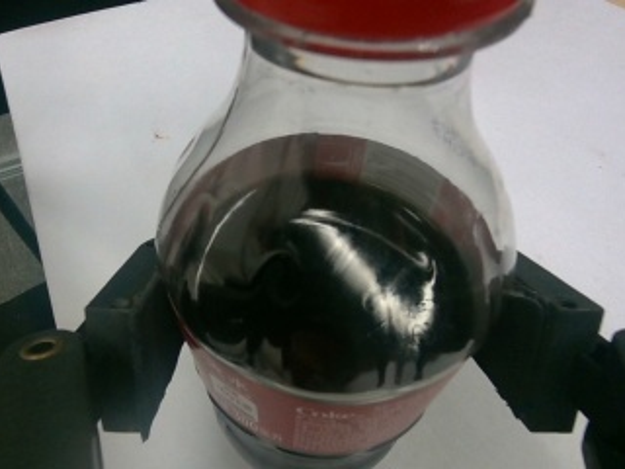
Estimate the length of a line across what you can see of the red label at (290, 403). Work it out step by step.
True size ≈ 4.2 cm
Edges: (210, 394), (416, 418)
Apparent size = √((416 - 210)² + (418 - 394)²) = 207 px
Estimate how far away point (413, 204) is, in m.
0.067
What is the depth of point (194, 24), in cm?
36.0
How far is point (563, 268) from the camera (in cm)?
20.7
